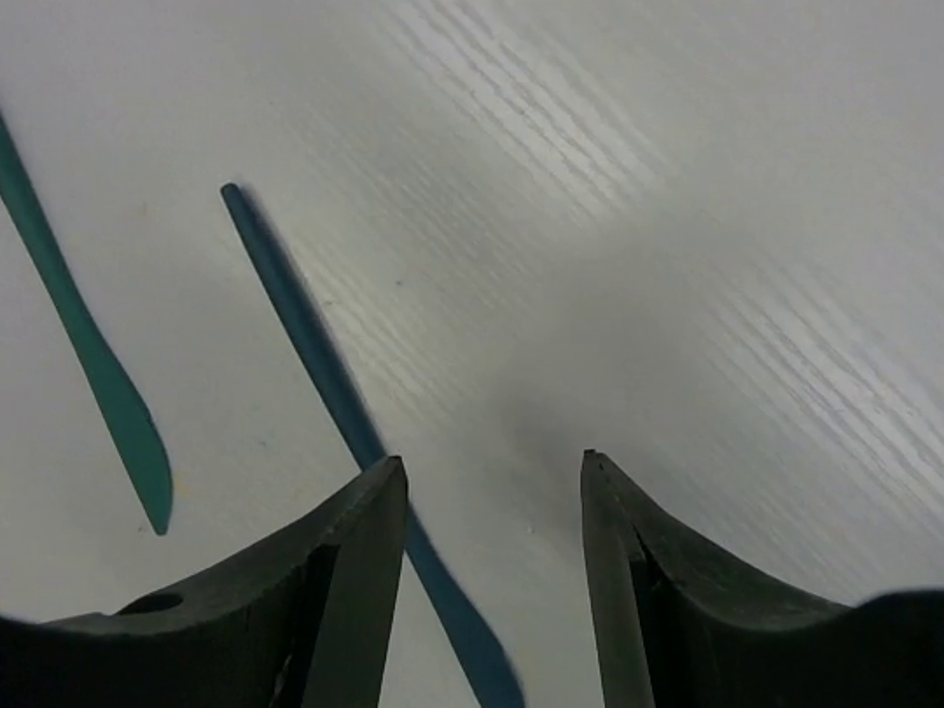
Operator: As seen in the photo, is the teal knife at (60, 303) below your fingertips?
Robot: no
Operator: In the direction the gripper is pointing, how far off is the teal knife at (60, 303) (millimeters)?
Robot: 72
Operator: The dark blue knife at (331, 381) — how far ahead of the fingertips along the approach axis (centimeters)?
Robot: 4.4
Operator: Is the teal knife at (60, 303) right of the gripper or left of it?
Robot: left
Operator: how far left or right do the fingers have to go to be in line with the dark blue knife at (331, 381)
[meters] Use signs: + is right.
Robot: -0.047
